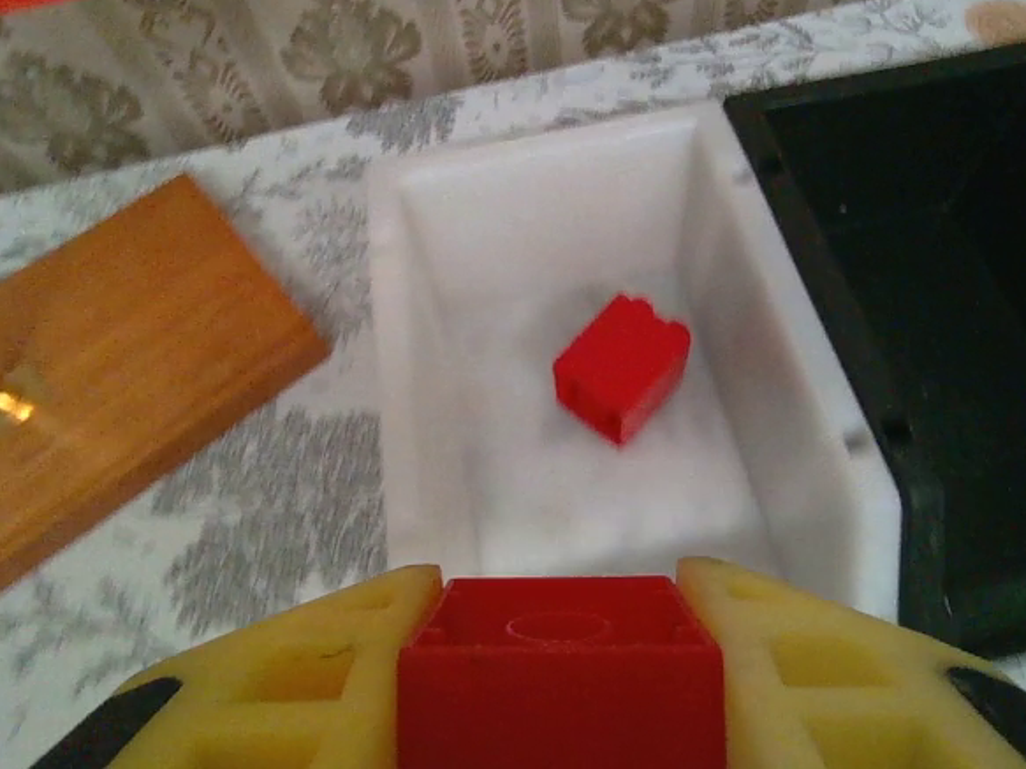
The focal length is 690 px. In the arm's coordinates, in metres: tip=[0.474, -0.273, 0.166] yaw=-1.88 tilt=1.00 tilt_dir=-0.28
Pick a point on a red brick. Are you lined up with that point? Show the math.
Red brick: at (560, 685)
Where the gripper would land if it went straight down: (561, 598)
Gap right in the image ≈ 0.001 m
Gap up in the image ≈ -0.012 m
Image right, in the arm's axes = (cos(yaw), sin(yaw)) = (cos(-1.88), sin(-1.88)) = (-0.304, -0.953)
Image up, in the arm's axes = (-sin(yaw), cos(yaw)) = (0.953, -0.304)
Move = gap right * image right + gap up * image up = 0.001 * (-0.304, -0.953) + (-0.012) * (0.953, -0.304) = (-0.012, 0.003) m
New position = tip + move = (0.474, -0.273) + (-0.012, 0.003) = (0.462, -0.270) m
Distance to move = sqrt((-0.012)^2 + 0.003^2) = 0.012 m
Lined up (within 0.02 m)? 0.012 < 0.02, so yes
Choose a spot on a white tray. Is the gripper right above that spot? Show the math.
White tray: at (419, 365)
Where the gripper would land if it went straight down: (561, 598)
Gap right in the image ≈ -0.043 m
Gap up in the image ≈ 0.081 m
Image right, in the arm's axes = (cos(yaw), sin(yaw)) = (cos(-1.88), sin(-1.88)) = (-0.304, -0.953)
Image up, in the arm's axes = (-sin(yaw), cos(yaw)) = (0.953, -0.304)
Move = gap right * image right + gap up * image up = -0.043 * (-0.304, -0.953) + 0.081 * (0.953, -0.304) = (0.090, 0.016) m
New position = tip + move = (0.474, -0.273) + (0.090, 0.016) = (0.564, -0.257) m
Distance to move = sqrt(0.090^2 + 0.016^2) = 0.091 m
Lined up (within 0.02 m)? 0.091 >= 0.02, so no
